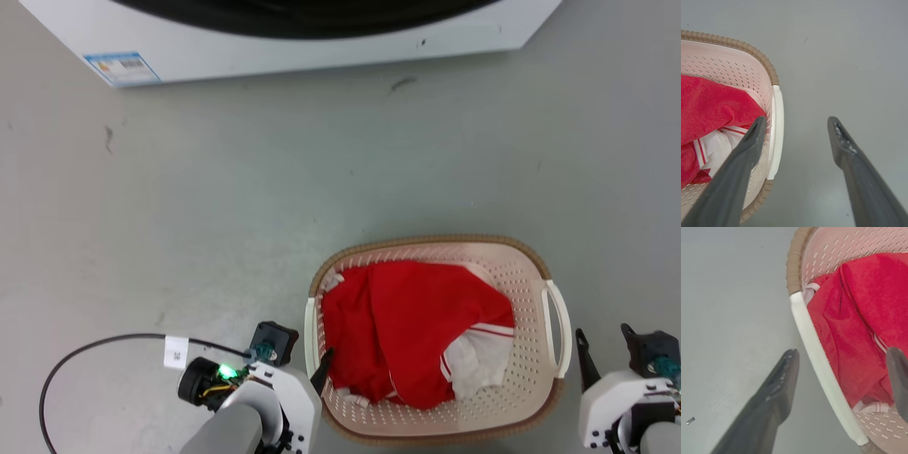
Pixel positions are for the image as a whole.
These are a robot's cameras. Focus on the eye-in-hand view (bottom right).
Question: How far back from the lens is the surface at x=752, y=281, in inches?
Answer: Around 13.5 inches.

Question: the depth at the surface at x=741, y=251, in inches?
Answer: 13.6 inches from the camera.

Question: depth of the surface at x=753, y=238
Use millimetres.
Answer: I'd estimate 346 millimetres.

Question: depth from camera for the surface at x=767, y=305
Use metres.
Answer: It's roughly 0.338 metres from the lens.

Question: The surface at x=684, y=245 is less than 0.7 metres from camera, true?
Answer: yes

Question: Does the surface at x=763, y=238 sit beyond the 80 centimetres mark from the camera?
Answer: no

